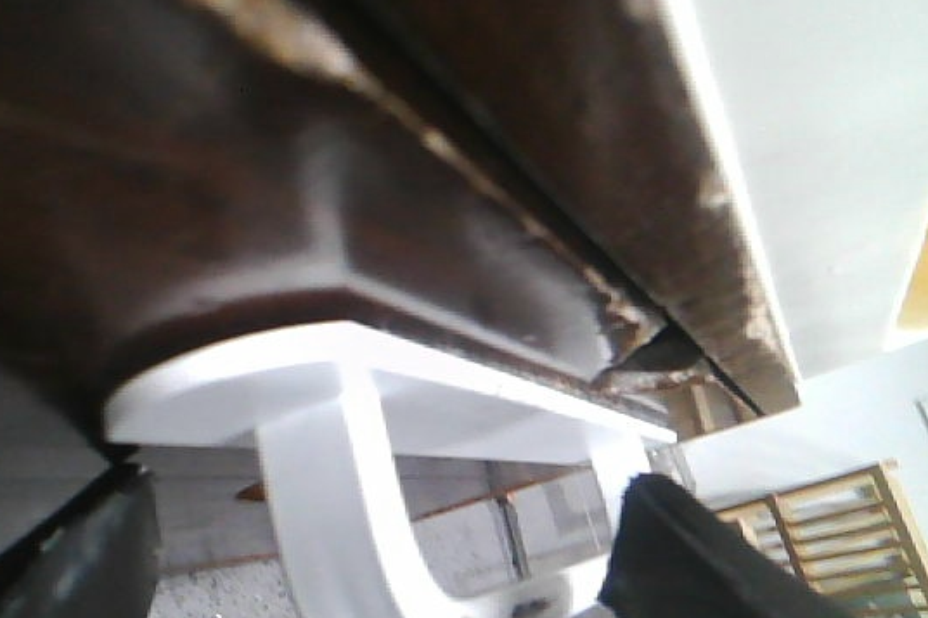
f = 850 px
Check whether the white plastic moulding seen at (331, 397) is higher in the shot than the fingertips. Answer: Yes.
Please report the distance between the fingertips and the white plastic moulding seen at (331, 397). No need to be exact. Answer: Roughly 3 centimetres.
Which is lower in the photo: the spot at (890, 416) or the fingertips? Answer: The fingertips.
